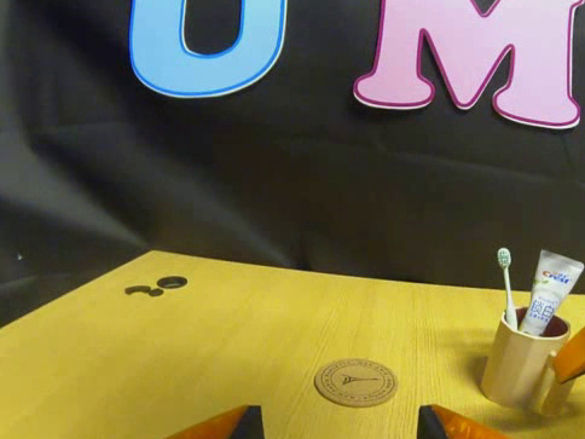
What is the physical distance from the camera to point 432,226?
0.618 meters

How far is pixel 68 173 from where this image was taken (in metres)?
0.698

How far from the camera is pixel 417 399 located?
35.0cm

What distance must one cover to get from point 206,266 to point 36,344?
0.382 m

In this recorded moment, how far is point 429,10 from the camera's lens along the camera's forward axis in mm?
472

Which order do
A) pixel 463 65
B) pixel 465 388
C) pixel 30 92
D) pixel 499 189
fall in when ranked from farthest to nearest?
1. pixel 30 92
2. pixel 499 189
3. pixel 463 65
4. pixel 465 388

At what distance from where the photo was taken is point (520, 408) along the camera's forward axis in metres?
0.320

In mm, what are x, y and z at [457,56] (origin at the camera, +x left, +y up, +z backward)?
(-234, 280, -489)

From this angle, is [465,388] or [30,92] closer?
[465,388]

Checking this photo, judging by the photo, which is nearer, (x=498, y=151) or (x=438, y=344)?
(x=438, y=344)

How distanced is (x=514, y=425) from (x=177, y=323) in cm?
45.1

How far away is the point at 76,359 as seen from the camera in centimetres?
39.5

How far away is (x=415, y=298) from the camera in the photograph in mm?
619

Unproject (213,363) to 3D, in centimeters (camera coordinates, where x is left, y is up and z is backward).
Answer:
(9.8, -19.0, -42.3)

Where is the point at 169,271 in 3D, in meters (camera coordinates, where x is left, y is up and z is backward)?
(0.235, -0.109, -0.705)

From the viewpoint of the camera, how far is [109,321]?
19.67 inches

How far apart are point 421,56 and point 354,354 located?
483mm

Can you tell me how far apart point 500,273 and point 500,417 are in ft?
1.239

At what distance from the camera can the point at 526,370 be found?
0.315 m

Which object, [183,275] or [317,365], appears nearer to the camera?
[317,365]

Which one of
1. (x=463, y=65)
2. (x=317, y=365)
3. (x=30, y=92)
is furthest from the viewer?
(x=30, y=92)

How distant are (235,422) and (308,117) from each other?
52.9cm

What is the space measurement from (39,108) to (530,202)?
953 mm
